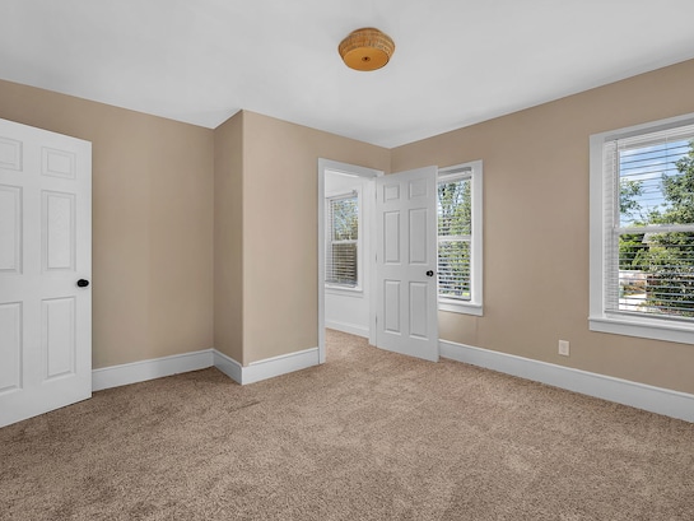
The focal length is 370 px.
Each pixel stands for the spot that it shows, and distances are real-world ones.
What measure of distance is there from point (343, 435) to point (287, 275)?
69.1 inches

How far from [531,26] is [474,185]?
1.81 meters

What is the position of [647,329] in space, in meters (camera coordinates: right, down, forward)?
(2.28, 0.52, 2.80)

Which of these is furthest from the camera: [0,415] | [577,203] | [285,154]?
[285,154]

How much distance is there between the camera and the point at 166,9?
6.75ft

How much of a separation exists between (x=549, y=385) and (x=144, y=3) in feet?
13.4

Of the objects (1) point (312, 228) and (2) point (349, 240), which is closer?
(1) point (312, 228)

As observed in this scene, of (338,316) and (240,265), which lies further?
(338,316)

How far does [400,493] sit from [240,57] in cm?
285

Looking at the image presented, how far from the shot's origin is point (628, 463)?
2131mm

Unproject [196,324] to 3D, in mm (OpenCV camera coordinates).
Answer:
(-1560, 660, 3865)

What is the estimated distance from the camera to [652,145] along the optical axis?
2.82 meters

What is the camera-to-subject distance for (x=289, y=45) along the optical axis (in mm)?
2407

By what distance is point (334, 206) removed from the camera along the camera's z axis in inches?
229

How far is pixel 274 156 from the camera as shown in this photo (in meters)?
3.66

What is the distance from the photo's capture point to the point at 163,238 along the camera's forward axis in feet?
11.9

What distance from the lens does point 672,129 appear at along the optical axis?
2697mm

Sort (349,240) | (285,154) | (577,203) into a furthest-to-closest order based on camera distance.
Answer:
1. (349,240)
2. (285,154)
3. (577,203)

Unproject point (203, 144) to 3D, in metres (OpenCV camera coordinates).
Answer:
(-1.50, -1.21, 3.87)

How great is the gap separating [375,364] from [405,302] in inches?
31.5

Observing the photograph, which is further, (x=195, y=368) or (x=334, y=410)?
(x=195, y=368)

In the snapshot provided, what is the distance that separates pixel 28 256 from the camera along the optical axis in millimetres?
2697

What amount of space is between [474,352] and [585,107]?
249 cm
